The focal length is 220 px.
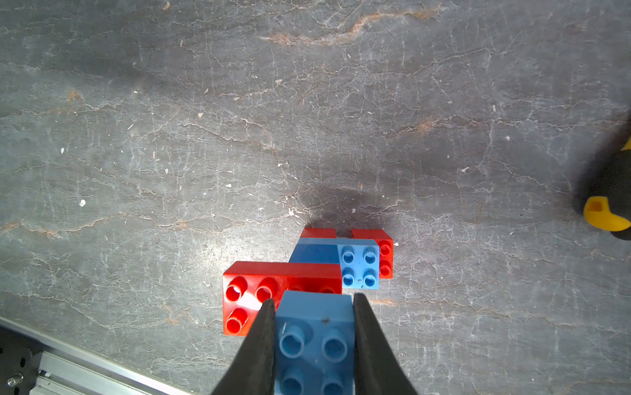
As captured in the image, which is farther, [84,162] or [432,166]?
[84,162]

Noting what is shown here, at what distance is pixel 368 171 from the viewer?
0.226 m

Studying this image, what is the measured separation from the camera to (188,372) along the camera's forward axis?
0.813ft

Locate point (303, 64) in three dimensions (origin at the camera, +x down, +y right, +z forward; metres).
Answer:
(-0.122, -0.007, 0.227)

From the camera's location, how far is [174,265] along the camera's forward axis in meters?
0.245

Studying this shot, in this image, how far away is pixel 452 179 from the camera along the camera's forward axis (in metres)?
0.221

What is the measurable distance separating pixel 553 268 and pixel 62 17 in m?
0.573

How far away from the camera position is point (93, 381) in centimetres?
25.9

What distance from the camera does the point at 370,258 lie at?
0.171m

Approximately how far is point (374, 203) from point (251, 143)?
141mm

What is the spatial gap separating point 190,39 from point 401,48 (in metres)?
0.219

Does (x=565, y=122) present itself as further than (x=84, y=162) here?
No

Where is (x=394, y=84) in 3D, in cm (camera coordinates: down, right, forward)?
(-10.0, 8.4, 22.2)

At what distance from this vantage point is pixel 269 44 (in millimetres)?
229

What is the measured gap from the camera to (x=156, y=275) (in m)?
0.247

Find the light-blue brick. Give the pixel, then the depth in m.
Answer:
(316, 342), 0.085 m

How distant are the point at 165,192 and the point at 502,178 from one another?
0.350 meters
